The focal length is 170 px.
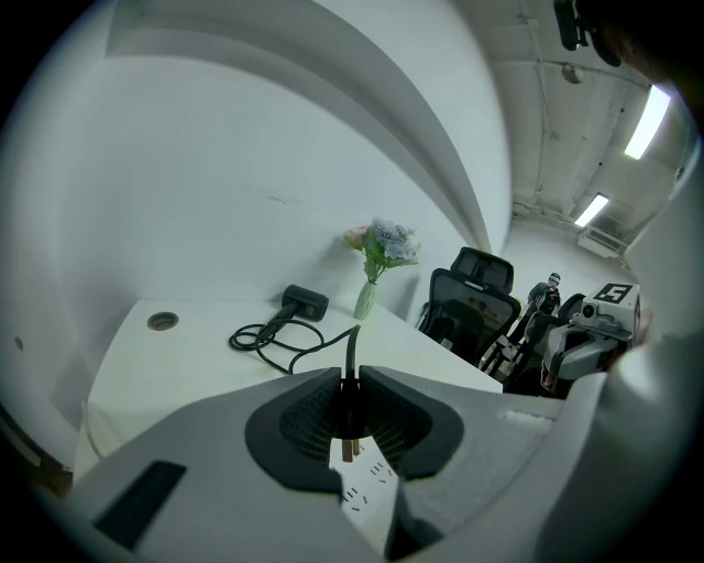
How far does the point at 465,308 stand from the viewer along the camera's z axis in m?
0.835

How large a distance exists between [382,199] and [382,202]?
0.51 inches

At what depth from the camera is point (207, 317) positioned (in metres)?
0.307

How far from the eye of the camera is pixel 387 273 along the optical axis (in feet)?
2.639

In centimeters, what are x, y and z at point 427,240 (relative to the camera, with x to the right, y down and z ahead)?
(45.6, -24.7, 94.6)

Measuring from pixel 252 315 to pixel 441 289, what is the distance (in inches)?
38.74

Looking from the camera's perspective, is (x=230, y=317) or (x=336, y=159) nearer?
(x=230, y=317)

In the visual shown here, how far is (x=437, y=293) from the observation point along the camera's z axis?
0.984 m

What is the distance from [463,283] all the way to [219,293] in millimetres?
1050

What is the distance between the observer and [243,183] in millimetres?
323

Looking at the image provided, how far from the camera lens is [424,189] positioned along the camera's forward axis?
759 mm

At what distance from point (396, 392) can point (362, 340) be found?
15.02 inches

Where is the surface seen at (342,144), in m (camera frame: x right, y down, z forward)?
(-0.030, -0.423, 0.430)

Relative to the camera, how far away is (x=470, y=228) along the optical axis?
57.34 inches

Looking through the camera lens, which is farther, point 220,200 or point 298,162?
point 298,162

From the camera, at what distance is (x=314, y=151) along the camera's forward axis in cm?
39.1

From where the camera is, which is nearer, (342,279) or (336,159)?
(336,159)
